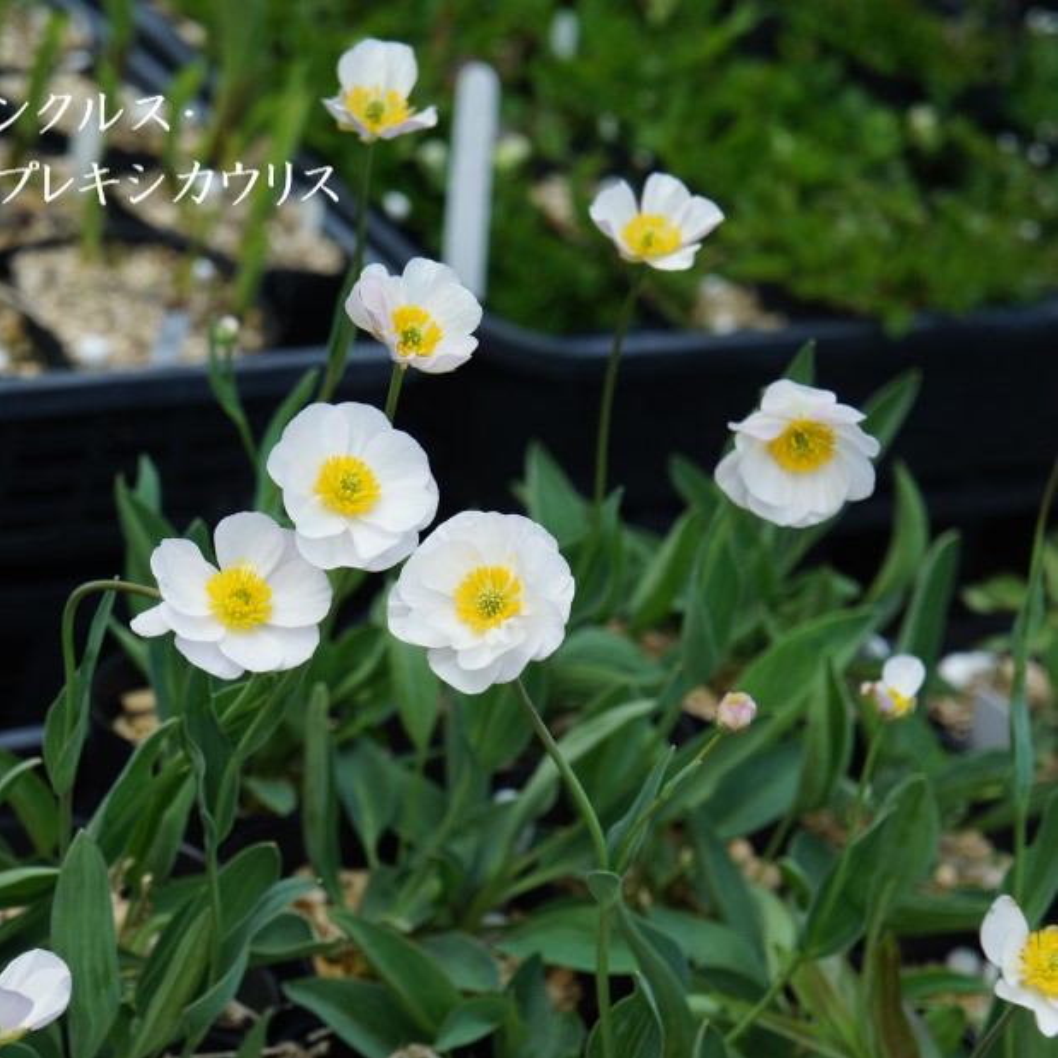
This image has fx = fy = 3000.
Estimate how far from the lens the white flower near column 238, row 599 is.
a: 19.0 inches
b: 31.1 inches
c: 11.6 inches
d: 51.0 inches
a
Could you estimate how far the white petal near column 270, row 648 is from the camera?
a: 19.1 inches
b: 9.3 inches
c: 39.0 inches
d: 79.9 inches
a
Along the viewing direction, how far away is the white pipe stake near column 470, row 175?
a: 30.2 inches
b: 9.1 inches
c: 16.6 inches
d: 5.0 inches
a
